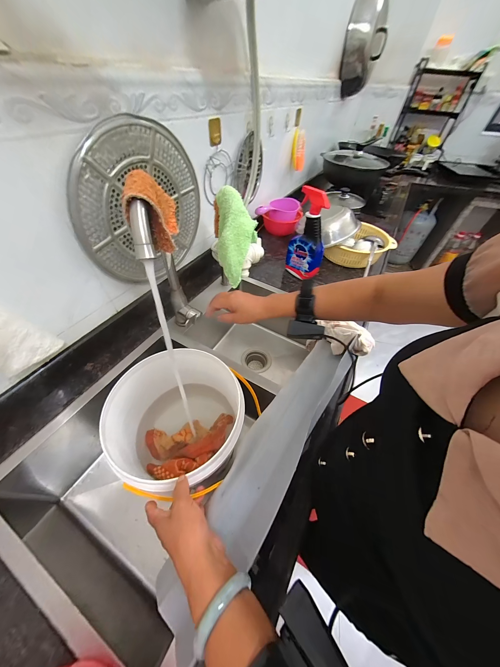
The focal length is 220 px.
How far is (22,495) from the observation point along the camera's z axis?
43.6 cm

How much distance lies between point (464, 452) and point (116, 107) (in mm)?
660

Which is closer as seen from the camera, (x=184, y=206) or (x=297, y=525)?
(x=297, y=525)

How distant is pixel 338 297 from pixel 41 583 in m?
0.624

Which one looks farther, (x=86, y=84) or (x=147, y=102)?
(x=147, y=102)

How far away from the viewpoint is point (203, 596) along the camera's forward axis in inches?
8.36

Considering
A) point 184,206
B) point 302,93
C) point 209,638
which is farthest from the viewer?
point 302,93

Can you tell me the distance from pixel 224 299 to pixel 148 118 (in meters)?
0.375

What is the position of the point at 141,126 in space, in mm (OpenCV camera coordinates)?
(-207, -396, 419)

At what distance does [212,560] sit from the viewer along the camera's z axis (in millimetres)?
238

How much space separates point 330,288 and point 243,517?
404mm

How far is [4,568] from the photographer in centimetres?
31.9

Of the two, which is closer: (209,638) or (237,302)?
(209,638)

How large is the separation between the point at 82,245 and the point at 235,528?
0.566 m

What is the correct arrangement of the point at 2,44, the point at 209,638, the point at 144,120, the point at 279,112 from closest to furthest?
the point at 209,638 < the point at 2,44 < the point at 144,120 < the point at 279,112

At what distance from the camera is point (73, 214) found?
39.1 cm

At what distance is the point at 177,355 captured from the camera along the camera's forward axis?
506 millimetres

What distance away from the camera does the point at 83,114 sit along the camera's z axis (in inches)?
14.02

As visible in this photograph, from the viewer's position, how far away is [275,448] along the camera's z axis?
0.425m

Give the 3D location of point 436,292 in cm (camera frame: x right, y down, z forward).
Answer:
(26.0, -5.7, 30.5)

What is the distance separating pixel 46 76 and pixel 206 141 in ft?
1.209

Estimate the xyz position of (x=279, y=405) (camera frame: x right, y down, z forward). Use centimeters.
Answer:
(6.4, 15.7, 48.1)

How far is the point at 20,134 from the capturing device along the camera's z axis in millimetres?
313
